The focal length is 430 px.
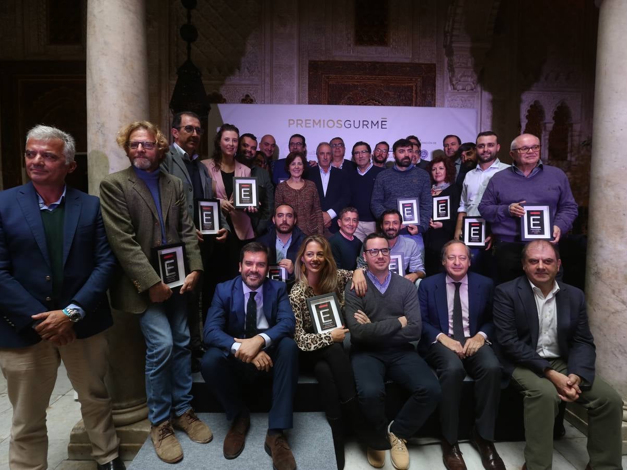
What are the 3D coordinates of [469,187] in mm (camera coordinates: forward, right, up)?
(4657, 1675, 507)

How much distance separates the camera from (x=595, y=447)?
3.17 meters

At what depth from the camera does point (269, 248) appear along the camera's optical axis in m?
4.47

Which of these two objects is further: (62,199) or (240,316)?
(240,316)

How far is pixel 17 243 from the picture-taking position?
2.57 meters

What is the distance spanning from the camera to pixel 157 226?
312 centimetres

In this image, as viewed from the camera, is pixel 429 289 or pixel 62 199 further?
pixel 429 289

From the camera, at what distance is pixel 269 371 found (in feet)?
11.2

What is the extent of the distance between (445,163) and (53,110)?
22.8 ft

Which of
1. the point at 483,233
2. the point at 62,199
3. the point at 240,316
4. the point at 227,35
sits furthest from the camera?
the point at 227,35

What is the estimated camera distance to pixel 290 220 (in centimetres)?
444

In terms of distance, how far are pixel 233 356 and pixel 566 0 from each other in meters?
9.07

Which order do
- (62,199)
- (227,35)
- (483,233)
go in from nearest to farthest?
(62,199), (483,233), (227,35)

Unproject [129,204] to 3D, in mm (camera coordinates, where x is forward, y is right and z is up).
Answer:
(3016, -1284, 214)

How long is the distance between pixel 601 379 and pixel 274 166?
456cm

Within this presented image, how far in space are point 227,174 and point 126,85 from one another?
1.26m

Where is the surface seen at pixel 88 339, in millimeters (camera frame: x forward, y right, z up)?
(2862, -1497, -696)

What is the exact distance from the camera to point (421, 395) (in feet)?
10.6

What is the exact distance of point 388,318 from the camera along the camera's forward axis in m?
3.55

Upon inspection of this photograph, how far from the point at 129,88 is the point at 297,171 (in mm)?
2017

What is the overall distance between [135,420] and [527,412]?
3.01 metres

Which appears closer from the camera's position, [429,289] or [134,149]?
[134,149]

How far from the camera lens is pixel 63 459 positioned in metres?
3.39
